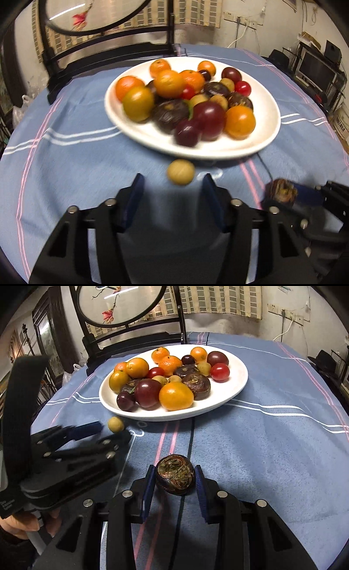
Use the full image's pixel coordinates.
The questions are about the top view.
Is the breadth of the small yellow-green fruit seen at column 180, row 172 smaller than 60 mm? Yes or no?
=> Yes
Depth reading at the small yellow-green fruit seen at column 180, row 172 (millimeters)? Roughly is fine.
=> Maybe 108 mm.
